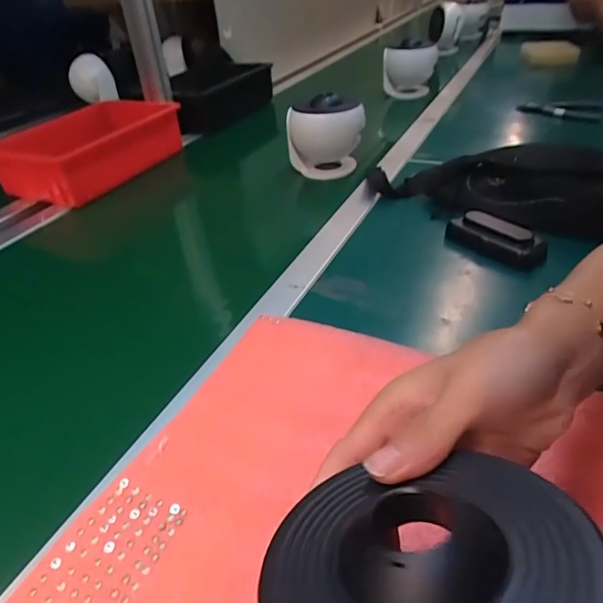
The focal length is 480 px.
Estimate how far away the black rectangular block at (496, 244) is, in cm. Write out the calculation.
Edge pixels: (449, 220), (545, 258)
True size ≈ 11.5 cm
Size in pixels = √((545 - 449)² + (258 - 220)²) = 103 px
Depth = focal length · true size / size in pixels = 480 · 11.5 / 103 = 53.6 cm
